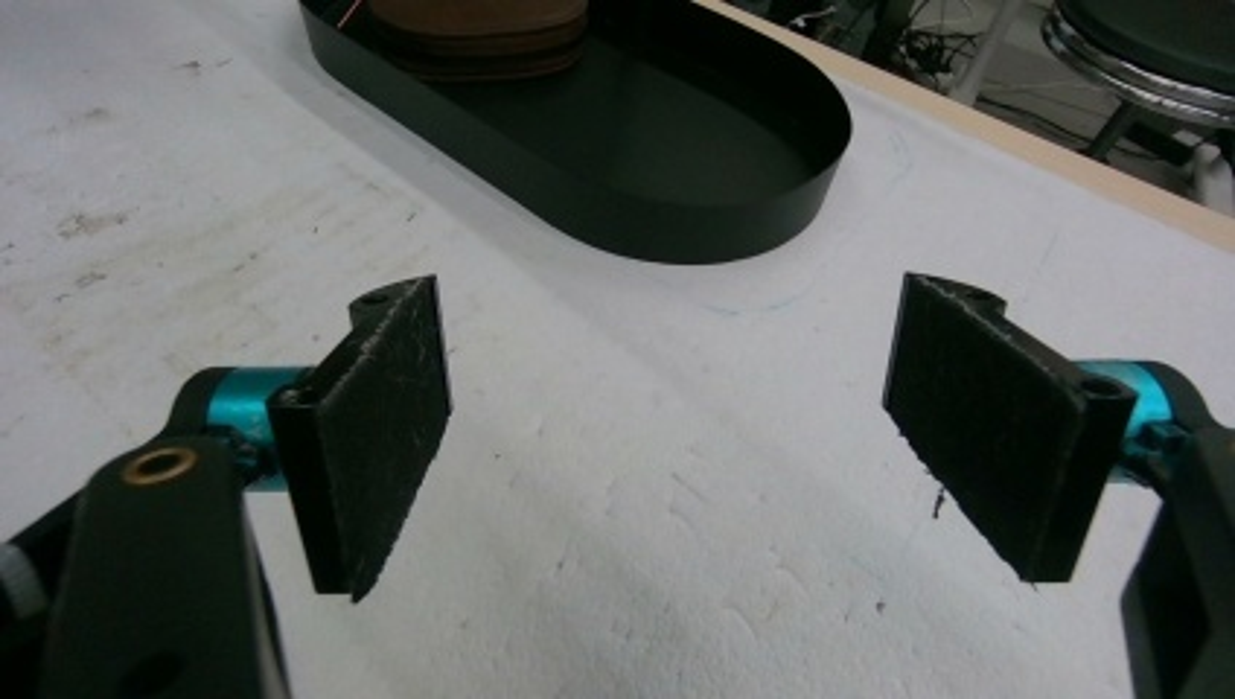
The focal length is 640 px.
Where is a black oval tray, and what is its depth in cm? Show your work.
Position in the image: (665, 149)
Edges: (412, 131), (849, 131)
Span in pixels = 849 - 412 = 437 px
Physical span ≈ 19.2 cm
Distance = focal length × physical span / span in pixels = 640 × 19.2 / 437 = 28.1 cm
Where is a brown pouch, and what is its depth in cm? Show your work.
Position in the image: (455, 39)
Edges: (383, 40), (581, 40)
Span in pixels = 581 - 383 = 198 px
Physical span ≈ 9.9 cm
Distance = focal length × physical span / span in pixels = 640 × 9.9 / 198 = 32.0 cm
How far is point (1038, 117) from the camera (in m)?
1.685
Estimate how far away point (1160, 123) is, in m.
1.626
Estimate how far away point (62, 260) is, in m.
0.219
